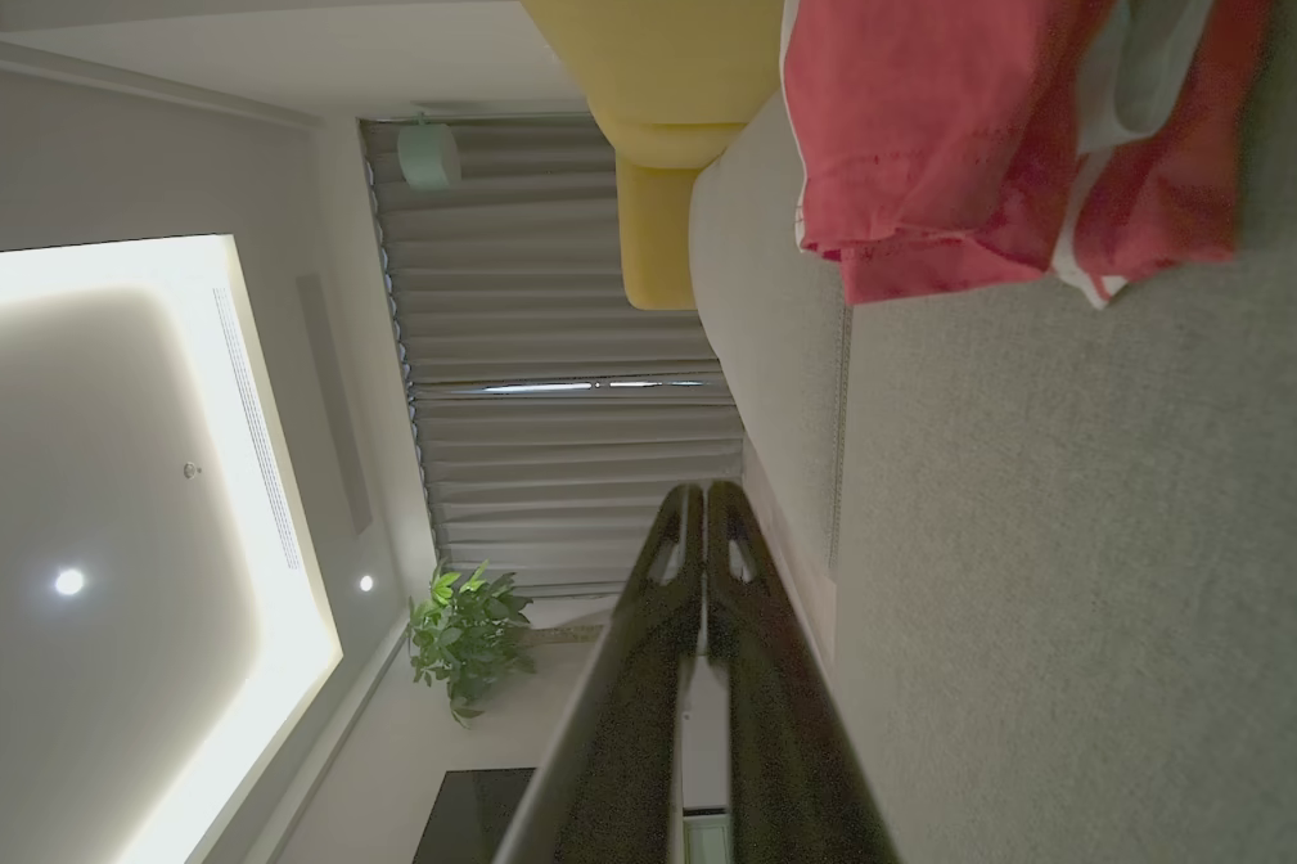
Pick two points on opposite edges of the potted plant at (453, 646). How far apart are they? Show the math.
Actual size ≈ 66.7 cm
Edges: (415, 679), (515, 595)
Size in the image = √((515 − 415)² + (679 − 595)²) = 131 px
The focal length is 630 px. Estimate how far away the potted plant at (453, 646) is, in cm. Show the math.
Distance = focal length × actual size ÷ size in the image = 630 × 66.7 ÷ 131 = 320.8 cm
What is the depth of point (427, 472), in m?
3.909
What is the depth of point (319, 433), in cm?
327.4
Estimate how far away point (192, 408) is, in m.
2.367
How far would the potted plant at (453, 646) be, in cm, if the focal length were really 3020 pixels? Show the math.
Distance = focal length × actual size ÷ size in the image = 3020 × 66.7 ÷ 131 = 1537.7 cm
